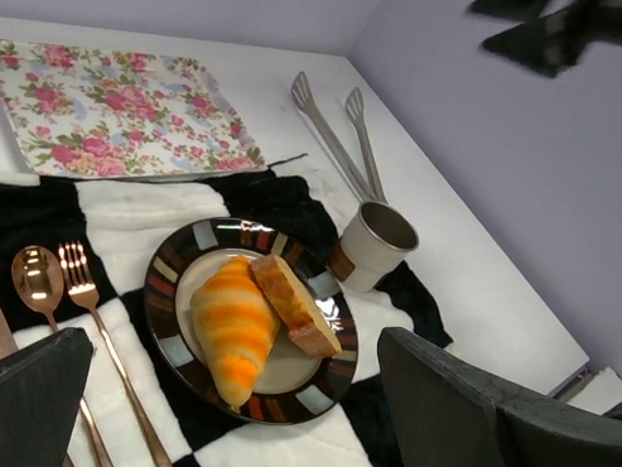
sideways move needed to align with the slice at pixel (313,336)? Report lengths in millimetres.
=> right: 60 mm
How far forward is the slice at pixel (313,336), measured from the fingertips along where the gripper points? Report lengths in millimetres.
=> 149 mm
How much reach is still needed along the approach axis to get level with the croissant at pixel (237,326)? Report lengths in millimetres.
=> 150 mm
